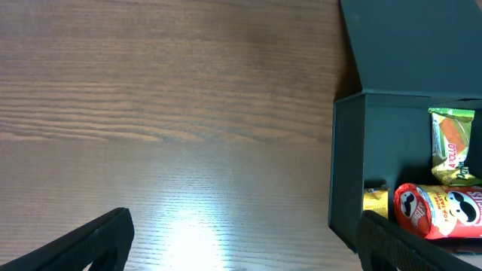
1. A vertical partition drawn in the image halfway between the yellow packet at (375, 195) and the green packet at (450, 120) splits the picture in two. Which part holds the green packet at (450, 120): right or left?
right
2. If this photo were printed on thin paper and viewed from the back against a light, which side would the yellow packet at (375, 195) be on, right or left?
left
